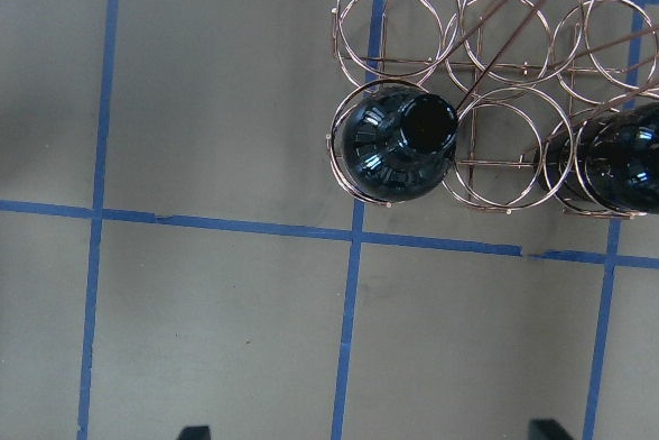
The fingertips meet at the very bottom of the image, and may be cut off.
(1) How should I move, left or right, to get my gripper in line with the wine bottle at (400, 131)?
Solution: Hmm, right.
(2) How far is the wine bottle at (400, 131) displaced vertically from the end effector's aim, in the end effector frame?
Solution: 101 mm up in the tool frame.
(3) Approach-axis distance from fingertips to the wine bottle at (400, 131), please.
Solution: The wine bottle at (400, 131): 77 mm.
